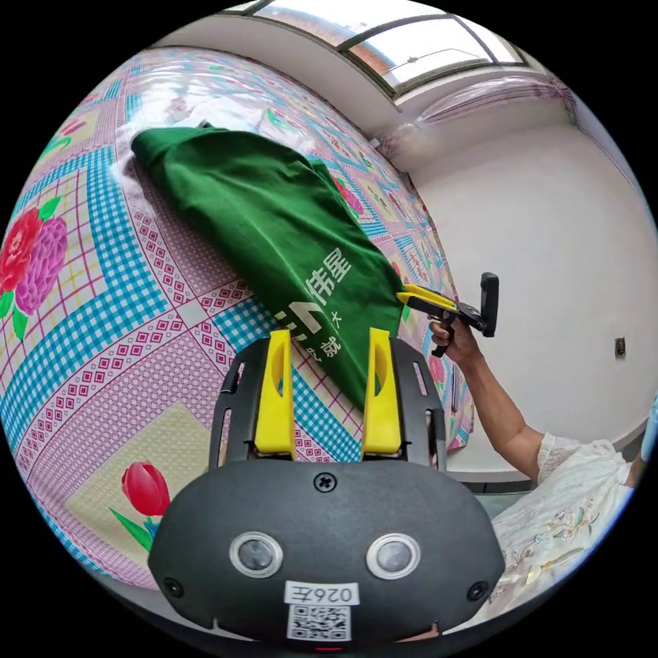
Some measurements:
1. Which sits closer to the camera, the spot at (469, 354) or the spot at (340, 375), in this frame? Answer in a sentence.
That's the spot at (340, 375).
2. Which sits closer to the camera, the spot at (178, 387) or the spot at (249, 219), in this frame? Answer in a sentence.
That's the spot at (178, 387).
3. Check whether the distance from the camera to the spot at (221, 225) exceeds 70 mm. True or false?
true
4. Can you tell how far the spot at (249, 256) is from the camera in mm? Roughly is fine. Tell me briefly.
159 mm from the camera.
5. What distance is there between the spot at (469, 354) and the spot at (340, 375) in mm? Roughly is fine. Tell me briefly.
Estimated: 304 mm.
